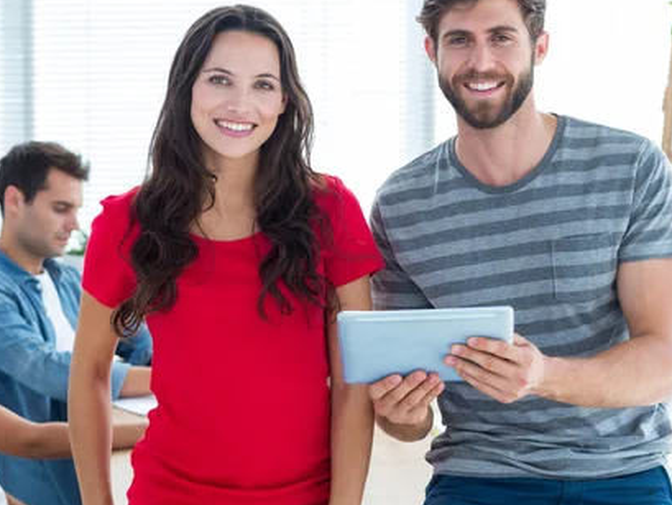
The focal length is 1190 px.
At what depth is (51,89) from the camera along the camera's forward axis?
3.97 meters

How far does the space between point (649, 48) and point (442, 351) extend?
2682 millimetres

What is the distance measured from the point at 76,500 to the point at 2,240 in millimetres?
657

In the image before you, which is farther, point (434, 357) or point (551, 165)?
point (551, 165)

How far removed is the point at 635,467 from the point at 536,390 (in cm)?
32

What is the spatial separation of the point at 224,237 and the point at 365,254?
225mm

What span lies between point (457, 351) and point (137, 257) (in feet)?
1.74

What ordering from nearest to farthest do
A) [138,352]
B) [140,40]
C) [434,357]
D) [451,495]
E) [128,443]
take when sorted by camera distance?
[434,357] → [451,495] → [128,443] → [138,352] → [140,40]

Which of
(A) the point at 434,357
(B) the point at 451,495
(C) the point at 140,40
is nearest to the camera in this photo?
(A) the point at 434,357

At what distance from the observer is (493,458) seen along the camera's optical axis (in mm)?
1984

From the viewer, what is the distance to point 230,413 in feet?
5.92

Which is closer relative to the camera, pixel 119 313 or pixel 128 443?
pixel 119 313

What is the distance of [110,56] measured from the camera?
395 centimetres

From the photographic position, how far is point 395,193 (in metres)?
2.09

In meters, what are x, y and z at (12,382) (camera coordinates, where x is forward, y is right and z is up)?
(2.83, -0.77, -0.31)

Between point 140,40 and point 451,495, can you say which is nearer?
point 451,495

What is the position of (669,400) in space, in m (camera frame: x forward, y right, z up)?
(2.00, 0.56, -0.25)

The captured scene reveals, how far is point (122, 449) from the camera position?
8.34ft

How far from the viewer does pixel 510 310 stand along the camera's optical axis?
1595 millimetres

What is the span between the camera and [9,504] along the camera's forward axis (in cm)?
255

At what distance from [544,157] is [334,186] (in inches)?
14.3

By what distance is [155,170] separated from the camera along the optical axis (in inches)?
75.8

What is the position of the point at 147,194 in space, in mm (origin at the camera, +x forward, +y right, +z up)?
(1899, -301, 92)
